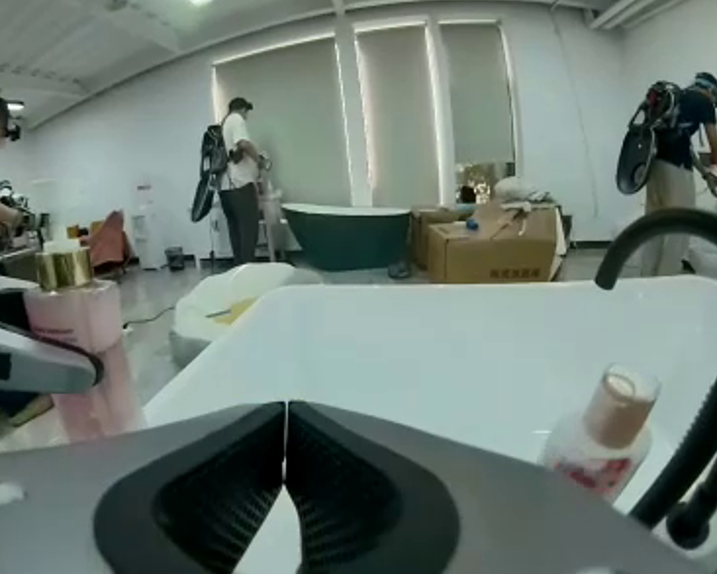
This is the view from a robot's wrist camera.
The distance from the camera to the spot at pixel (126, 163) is 2.92 m.
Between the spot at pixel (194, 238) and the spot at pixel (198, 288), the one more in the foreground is the spot at pixel (198, 288).
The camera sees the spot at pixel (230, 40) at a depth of 2.44 m.
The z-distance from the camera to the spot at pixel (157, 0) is 1.52 m.
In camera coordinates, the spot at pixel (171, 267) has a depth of 3.08 m.
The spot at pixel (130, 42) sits 1.97 m from the camera.
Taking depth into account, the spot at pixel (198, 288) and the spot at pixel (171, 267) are 1.89 m apart.
